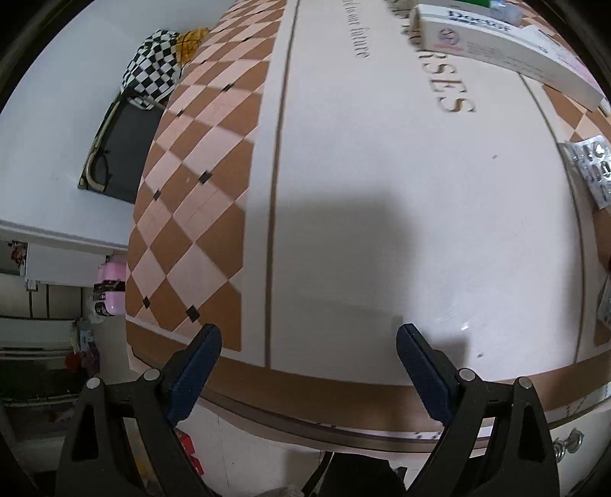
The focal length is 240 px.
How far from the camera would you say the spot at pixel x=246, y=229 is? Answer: Around 0.165 m.
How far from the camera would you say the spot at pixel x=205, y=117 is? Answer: Around 0.209 m.
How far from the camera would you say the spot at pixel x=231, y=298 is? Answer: Around 0.163 m.
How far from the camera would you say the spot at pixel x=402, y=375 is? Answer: Around 0.114 m.
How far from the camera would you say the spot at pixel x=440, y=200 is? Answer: Around 0.118 m.
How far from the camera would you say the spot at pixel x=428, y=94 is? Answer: Around 0.125 m.
